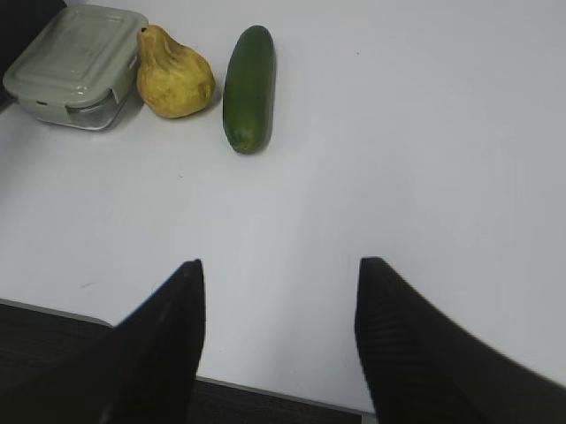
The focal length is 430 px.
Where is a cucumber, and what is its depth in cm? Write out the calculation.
Position in the image: (248, 86)
Opposite edges: (225, 87), (271, 91)
Apparent size = √((271 - 225)² + (91 - 87)²) = 46 px
True size ≈ 4.7 cm
Depth = focal length × true size / apparent size = 430 × 4.7 / 46 = 43.9 cm
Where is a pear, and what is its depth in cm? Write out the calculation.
Position in the image: (175, 79)
Opposite edges: (176, 41), (176, 117)
Apparent size = 117 - 41 = 76 px
True size ≈ 7.0 cm
Depth = focal length × true size / apparent size = 430 × 7.0 / 76 = 39.6 cm
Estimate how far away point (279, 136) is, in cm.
44.0
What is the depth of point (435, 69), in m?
0.504
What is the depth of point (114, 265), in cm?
35.6
